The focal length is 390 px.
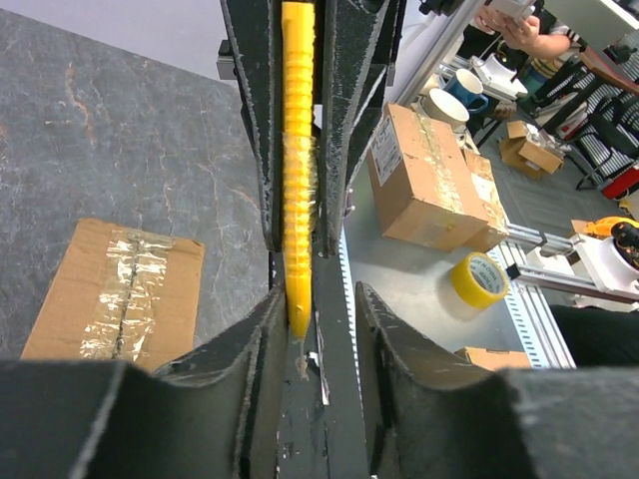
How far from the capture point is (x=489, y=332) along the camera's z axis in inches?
26.82

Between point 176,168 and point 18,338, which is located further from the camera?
point 176,168

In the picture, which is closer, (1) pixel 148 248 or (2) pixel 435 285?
(1) pixel 148 248

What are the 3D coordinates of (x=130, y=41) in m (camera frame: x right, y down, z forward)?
(-0.359, -0.368, 0.713)

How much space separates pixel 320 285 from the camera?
58.2cm

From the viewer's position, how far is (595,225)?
8.252 feet

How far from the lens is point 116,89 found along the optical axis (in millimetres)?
635

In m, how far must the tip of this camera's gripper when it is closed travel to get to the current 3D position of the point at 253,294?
0.394

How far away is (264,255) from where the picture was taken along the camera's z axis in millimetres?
571

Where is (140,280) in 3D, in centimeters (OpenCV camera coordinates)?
(-15.7, 3.4, 33.1)

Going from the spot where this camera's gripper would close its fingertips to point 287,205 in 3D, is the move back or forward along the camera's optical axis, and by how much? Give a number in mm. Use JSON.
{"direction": "back", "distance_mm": 23}

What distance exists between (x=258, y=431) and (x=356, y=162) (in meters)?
0.109

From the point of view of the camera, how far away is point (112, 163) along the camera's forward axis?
55.1cm

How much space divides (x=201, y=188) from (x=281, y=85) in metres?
0.502

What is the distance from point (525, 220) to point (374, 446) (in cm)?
309.0

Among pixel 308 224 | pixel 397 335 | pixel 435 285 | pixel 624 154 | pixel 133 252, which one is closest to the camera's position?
pixel 397 335

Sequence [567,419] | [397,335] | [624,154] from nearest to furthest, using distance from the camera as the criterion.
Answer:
[567,419]
[397,335]
[624,154]

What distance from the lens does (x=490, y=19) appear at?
3.836ft

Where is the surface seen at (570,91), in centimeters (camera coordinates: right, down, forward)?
(247.9, -151.7, 391.4)

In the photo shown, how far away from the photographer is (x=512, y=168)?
3.247m

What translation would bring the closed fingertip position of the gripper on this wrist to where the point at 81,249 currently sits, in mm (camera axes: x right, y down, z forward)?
(-202, -11, 175)

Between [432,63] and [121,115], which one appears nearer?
[121,115]

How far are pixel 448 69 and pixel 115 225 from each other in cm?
116.4

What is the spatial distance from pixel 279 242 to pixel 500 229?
0.705m

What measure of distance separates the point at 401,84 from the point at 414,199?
0.361 meters

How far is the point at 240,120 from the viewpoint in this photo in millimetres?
724

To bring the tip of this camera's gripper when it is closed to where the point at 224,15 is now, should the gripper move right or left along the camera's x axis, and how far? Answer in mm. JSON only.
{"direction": "left", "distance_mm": 30}
